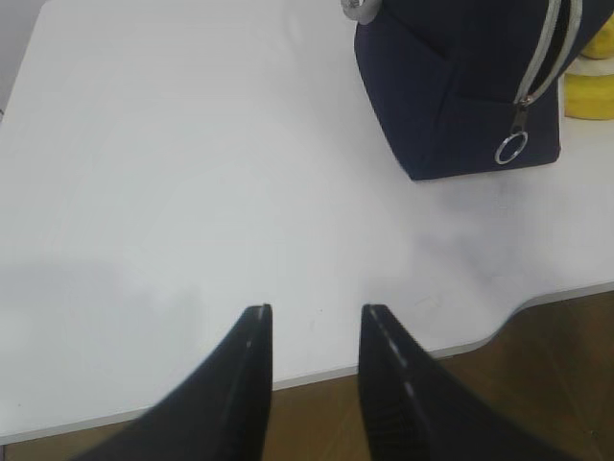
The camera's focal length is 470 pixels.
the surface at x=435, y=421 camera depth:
7 cm
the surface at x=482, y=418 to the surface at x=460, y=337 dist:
30 cm
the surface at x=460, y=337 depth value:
35 cm
